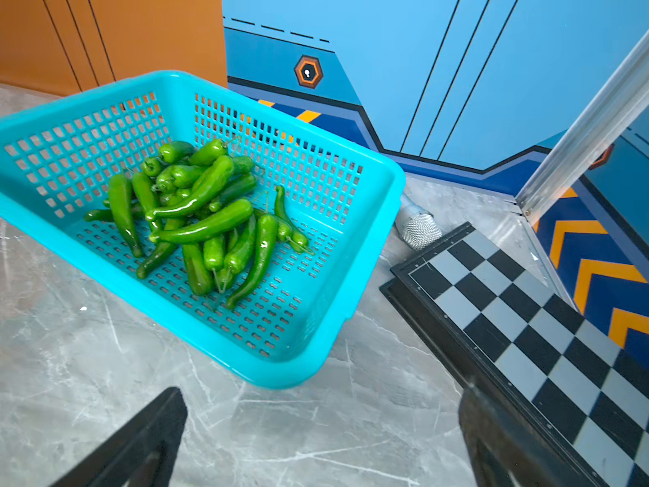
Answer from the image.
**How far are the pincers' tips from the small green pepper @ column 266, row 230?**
8.8 inches

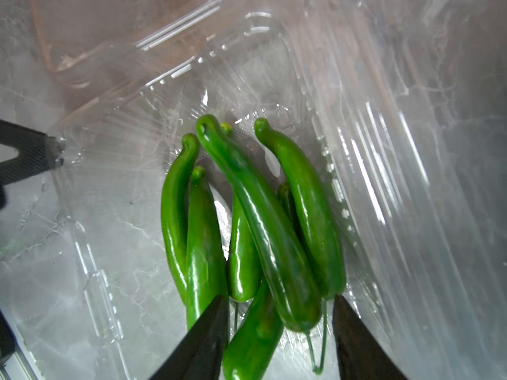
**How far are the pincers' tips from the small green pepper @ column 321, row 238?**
1.4 inches

